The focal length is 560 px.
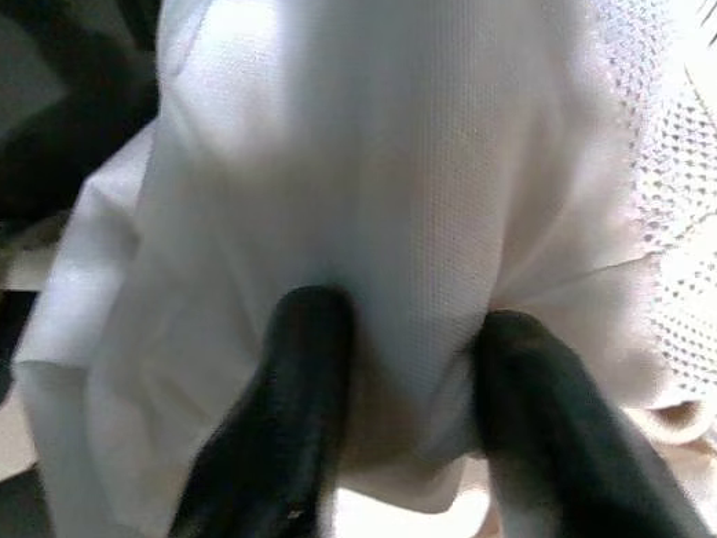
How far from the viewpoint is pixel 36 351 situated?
193mm

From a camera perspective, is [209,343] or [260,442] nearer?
[260,442]

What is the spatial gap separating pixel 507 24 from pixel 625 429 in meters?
0.06

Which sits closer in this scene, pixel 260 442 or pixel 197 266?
pixel 260 442

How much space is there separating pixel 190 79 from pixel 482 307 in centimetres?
6.8

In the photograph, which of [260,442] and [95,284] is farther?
[95,284]

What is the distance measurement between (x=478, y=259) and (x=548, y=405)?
0.02 meters

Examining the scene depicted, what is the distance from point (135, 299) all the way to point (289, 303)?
0.07m

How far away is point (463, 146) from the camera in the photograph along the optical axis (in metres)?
0.08

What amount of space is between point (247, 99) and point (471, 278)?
0.177 feet

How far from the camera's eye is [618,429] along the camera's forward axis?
65mm

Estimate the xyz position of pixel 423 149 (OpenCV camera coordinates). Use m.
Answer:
(0.009, -0.017, 0.079)

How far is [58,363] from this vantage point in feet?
0.63

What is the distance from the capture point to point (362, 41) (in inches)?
3.34

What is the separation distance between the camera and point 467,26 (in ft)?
0.26

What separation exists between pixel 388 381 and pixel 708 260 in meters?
0.07

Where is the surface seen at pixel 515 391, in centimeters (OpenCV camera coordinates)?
(2.1, 1.6, 7.4)

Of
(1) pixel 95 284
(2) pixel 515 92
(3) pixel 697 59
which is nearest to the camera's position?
(2) pixel 515 92

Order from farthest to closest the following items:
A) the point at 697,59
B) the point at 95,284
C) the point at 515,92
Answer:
the point at 95,284
the point at 697,59
the point at 515,92

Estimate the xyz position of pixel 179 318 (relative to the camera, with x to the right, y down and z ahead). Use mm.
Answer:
(-41, 11, 127)

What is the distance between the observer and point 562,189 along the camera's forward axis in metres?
0.10

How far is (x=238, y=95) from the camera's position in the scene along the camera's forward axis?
0.340 ft

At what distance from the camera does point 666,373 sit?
4.31 inches
